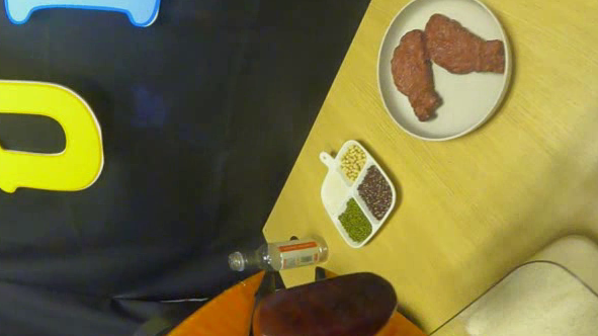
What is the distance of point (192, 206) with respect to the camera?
2.380ft

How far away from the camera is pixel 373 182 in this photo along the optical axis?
1.623 feet

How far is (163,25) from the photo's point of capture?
0.45 metres

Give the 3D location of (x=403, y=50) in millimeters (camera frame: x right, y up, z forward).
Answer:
(144, 180, 402)

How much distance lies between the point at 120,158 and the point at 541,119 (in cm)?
68.4

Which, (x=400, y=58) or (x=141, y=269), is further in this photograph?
(x=141, y=269)

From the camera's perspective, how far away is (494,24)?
0.904ft

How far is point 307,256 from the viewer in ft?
1.98

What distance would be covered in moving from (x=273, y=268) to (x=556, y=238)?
469mm

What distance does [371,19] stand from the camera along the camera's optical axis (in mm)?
480

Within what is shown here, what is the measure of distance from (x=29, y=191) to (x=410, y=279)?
76.6 cm

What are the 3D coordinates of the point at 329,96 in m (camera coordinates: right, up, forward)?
(0.059, 0.154, 0.607)

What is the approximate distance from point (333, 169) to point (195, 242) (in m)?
0.45

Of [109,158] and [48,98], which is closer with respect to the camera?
[48,98]

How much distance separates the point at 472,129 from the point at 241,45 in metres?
0.41

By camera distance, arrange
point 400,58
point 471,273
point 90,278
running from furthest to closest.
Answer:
point 90,278
point 400,58
point 471,273

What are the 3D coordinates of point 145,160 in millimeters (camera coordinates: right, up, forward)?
(-310, 12, 604)

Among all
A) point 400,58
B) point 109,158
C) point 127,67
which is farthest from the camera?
point 109,158

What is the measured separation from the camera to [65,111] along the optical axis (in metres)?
0.46

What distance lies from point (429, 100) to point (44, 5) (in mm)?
619

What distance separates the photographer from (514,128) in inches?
11.59

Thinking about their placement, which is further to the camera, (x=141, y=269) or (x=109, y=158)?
(x=141, y=269)

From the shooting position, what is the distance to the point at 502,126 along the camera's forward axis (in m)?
0.31
